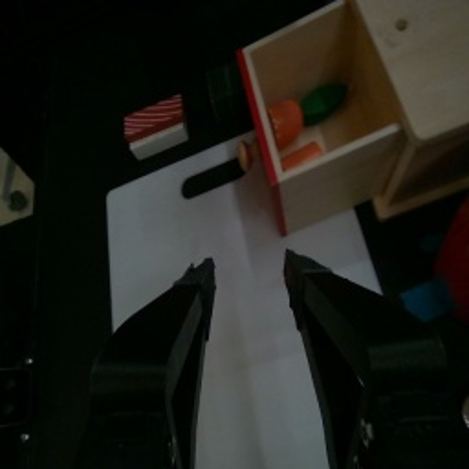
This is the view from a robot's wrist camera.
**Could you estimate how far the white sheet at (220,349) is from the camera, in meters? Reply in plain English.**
The white sheet at (220,349) sits 0.288 meters from the camera.

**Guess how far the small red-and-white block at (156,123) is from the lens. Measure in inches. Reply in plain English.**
The range from the camera to the small red-and-white block at (156,123) is 13.7 inches.

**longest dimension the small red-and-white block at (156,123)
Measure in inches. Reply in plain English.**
At full length, the small red-and-white block at (156,123) measures close to 3.0 inches.

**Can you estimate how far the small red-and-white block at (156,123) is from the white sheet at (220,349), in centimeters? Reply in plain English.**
The Euclidean distance from the white sheet at (220,349) to the small red-and-white block at (156,123) measures 21.3 centimeters.

